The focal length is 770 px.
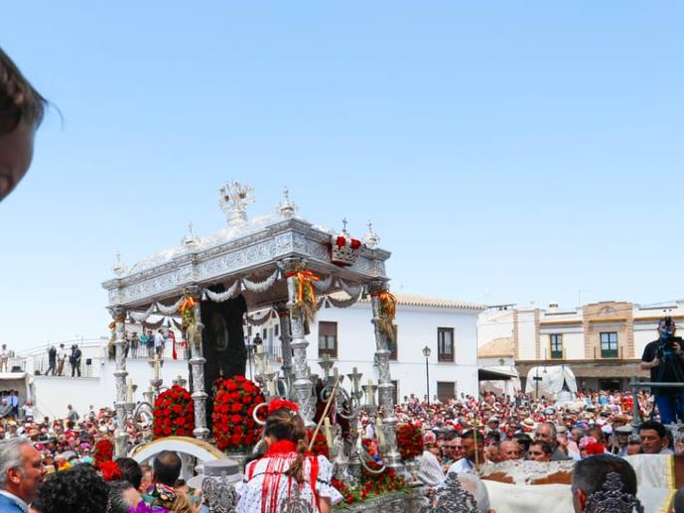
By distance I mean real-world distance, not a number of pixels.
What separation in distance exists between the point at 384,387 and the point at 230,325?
3.67 meters

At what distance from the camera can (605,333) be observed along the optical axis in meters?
54.2

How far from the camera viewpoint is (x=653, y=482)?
306 inches

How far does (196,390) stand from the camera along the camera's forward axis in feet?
44.2

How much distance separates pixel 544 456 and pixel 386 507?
2623 mm

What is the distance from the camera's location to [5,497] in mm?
4485

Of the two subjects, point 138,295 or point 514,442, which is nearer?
point 514,442

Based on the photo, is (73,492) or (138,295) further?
(138,295)

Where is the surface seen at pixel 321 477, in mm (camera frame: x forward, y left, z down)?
(7408, 209, 2163)

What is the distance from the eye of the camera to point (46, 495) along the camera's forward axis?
11.1 ft

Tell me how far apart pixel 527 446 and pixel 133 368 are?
25.3m

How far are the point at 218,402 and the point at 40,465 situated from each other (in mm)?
7549

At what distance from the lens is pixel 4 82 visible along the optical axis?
933mm

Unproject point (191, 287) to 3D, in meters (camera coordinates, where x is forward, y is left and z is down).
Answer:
(14.17, 2.84, 0.58)

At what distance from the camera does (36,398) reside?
35498 mm

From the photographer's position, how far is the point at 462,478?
568cm

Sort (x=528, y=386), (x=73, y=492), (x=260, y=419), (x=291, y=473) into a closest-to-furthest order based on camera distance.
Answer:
(x=73, y=492)
(x=291, y=473)
(x=260, y=419)
(x=528, y=386)

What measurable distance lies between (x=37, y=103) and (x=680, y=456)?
7645mm

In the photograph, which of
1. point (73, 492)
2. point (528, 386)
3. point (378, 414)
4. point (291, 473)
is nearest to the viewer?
point (73, 492)

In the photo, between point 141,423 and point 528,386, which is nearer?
point 141,423

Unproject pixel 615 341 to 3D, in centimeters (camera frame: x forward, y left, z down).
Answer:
(5386, -1784, 580)

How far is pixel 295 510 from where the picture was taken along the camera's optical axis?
4116 mm

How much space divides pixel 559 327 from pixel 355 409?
4527 cm
